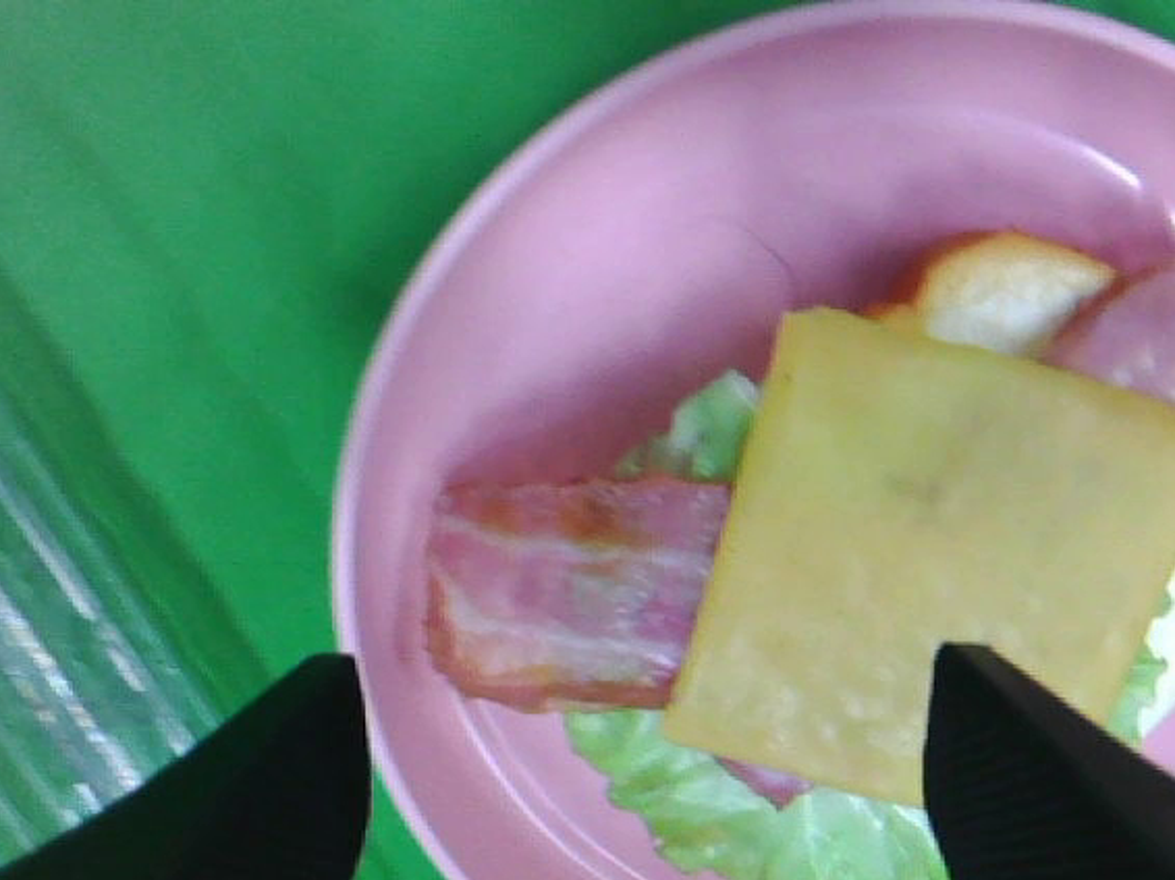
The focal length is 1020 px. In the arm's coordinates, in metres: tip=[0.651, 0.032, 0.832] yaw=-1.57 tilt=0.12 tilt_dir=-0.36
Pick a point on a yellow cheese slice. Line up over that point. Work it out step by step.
Yellow cheese slice: at (935, 492)
Where the gripper would land: (620, 527)
Gap right in the picture ≈ 0.056 m
Gap up in the picture ≈ 0.010 m
Picture right, in the arm's axes = (cos(yaw), sin(yaw)) = (cos(-1.57), sin(-1.57)) = (0.001, -1.000)
Picture up, in the arm's axes = (-sin(yaw), cos(yaw)) = (1.000, 0.001)
Move = gap right × picture right + gap up × picture up = 0.056 × (0.001, -1.000) + 0.010 × (1.000, 0.001) = (0.010, -0.056) m
New position = tip + move = (0.651, 0.032) + (0.010, -0.056) = (0.661, -0.024) m
Length of the move = √(0.010² + (-0.056)²) = 0.057 m
Lined up to begin with (within 0.02 m)? 0.057 ≥ 0.02, so no
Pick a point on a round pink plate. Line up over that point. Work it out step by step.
Round pink plate: at (760, 175)
Where the gripper would land: (620, 527)
Gap right in the picture ≈ 0.027 m
Gap up in the picture ≈ 0.064 m
Picture right, in the arm's axes = (cos(yaw), sin(yaw)) = (cos(-1.57), sin(-1.57)) = (0.001, -1.000)
Picture up, in the arm's axes = (-sin(yaw), cos(yaw)) = (1.000, 0.001)
Move = gap right × picture right + gap up × picture up = 0.027 × (0.001, -1.000) + 0.064 × (1.000, 0.001) = (0.064, -0.027) m
New position = tip + move = (0.651, 0.032) + (0.064, -0.027) = (0.715, 0.005) m
Length of the move = √(0.064² + (-0.027)²) = 0.069 m
Lined up to begin with (within 0.02 m)? 0.069 ≥ 0.02, so no
